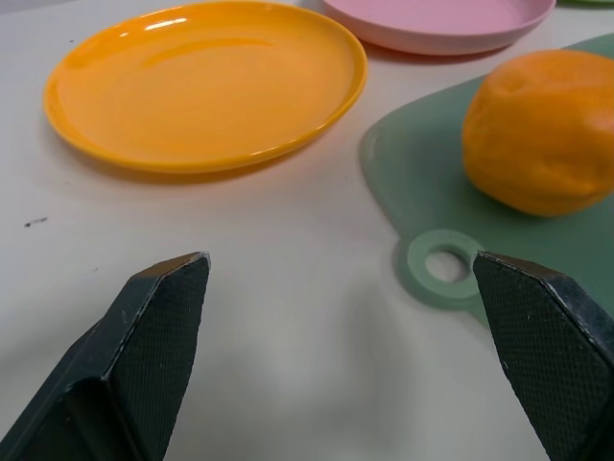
Between the surface at (352,108) and the surface at (318,15), how much farther out is the latter in mm?
Answer: around 44 millimetres
Estimate the true distance between the surface at (376,150) and the surface at (352,108). Answer in mm.
Answer: around 47 millimetres
Determine the distance from the surface at (564,142) to the surface at (383,340). Answer in mm.
Answer: around 99 millimetres
What's nearer the camera in this picture, the surface at (153,371) or the surface at (376,150)?
Answer: the surface at (153,371)
So is the surface at (383,340) further from the camera than 200 millimetres, would you say?
Answer: no
Compute the depth of the surface at (564,142) in camera coordinates. Answer in mm.
Answer: around 138 millimetres
What distance is the surface at (549,86) from the camera at in mm?
Answer: around 142 millimetres
Not the pixel distance, the real one: how far is the surface at (153,371) from the surface at (549,86) in mm?
Answer: around 162 millimetres
